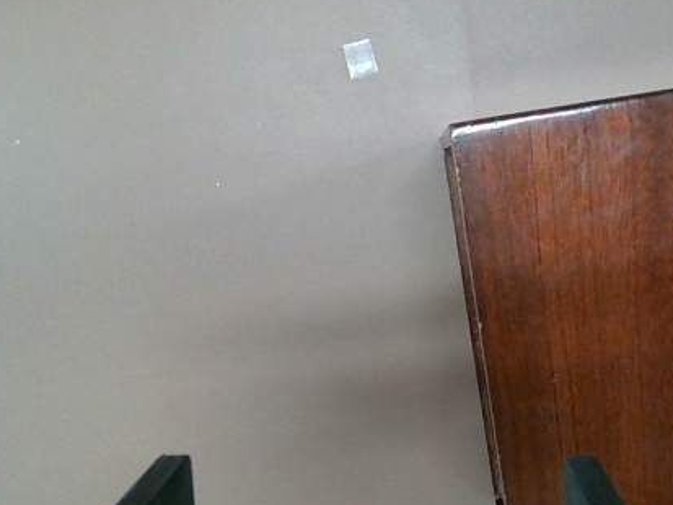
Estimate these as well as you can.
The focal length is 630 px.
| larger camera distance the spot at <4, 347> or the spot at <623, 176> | spot at <4, 347> |
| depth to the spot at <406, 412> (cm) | 57 |
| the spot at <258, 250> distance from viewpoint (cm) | 57 |
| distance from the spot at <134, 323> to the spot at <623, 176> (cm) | 44 |
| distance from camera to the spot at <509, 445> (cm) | 36 |
